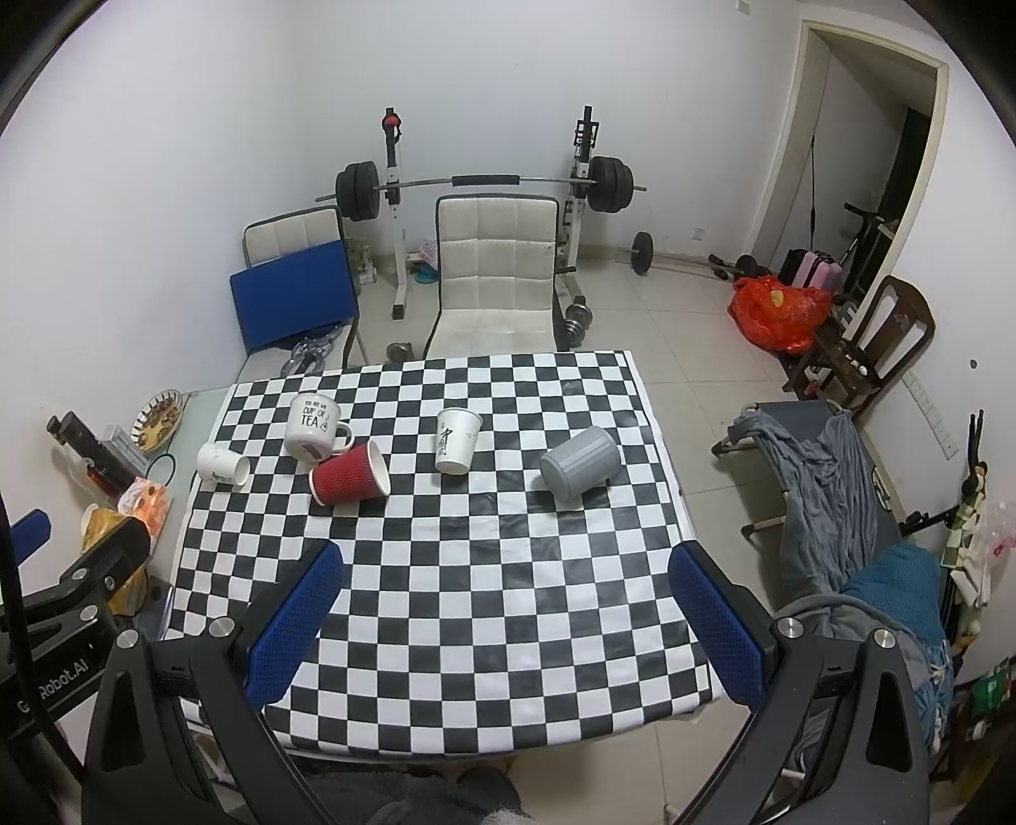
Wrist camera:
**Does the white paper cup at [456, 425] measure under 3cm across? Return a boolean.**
false

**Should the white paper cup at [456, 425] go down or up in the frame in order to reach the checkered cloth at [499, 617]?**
down

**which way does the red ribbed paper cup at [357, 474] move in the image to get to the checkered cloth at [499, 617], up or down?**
down

